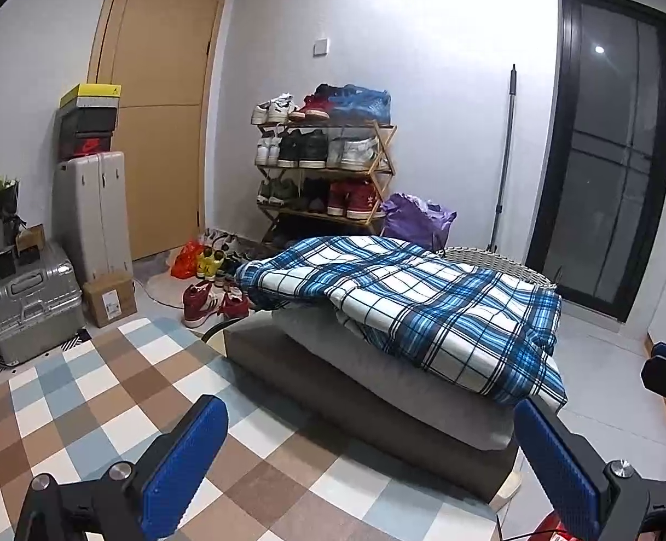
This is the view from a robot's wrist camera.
- Between the wooden door at column 157, row 110 and the grey-brown ottoman at column 349, row 406, what's the distance, in meters? Number only.
= 2.08
- Distance of the checked tablecloth at column 97, row 422 from the lens, in meters? Number only.
= 0.26
- What's the distance from my viewpoint to the shoe rack at column 327, row 165, in meters? Number only.
= 1.29
- Can you estimate how far the shoe rack at column 327, row 165 is from the checked tablecloth at column 97, row 422, in meters? Number only.
= 1.20
- What is the Euclidean distance between the point at column 330, row 35 and the point at column 237, row 169, in meters? Number only.
= 1.00
- how far between the point at column 249, row 233 and the point at column 521, row 192
I need it in meters. Number only.
= 1.55
- depth of the grey-brown ottoman at column 349, row 406
I need it in meters. Number only.
= 0.30
- Camera distance of the point at column 521, row 192, in meters? Number only.
= 1.10
